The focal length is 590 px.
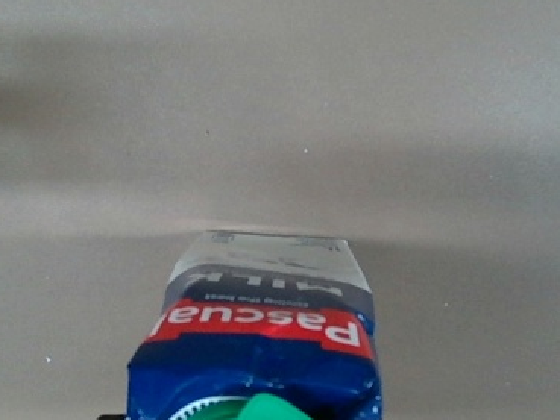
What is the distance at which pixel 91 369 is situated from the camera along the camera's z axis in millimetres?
302

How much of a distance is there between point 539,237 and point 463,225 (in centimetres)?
4.0

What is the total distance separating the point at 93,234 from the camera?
0.965ft

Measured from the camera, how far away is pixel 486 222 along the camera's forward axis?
0.972 ft

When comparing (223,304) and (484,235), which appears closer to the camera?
(223,304)

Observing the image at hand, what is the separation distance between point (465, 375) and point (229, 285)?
0.629 feet

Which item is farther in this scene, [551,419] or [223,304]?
[551,419]

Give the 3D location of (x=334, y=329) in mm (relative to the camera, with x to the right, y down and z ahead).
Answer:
(13, 29, 139)

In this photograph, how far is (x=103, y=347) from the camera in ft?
0.988

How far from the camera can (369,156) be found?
291 millimetres

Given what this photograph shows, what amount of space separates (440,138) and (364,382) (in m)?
0.195

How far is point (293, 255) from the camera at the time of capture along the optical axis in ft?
0.794

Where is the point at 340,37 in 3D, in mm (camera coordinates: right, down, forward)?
(29, -82, 285)

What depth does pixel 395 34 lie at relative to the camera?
28.5 centimetres

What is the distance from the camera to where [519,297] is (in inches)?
11.85

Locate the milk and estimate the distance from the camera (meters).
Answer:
(251, 388), 0.115 meters

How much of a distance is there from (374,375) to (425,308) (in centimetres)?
18.7

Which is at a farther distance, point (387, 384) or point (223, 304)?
point (387, 384)
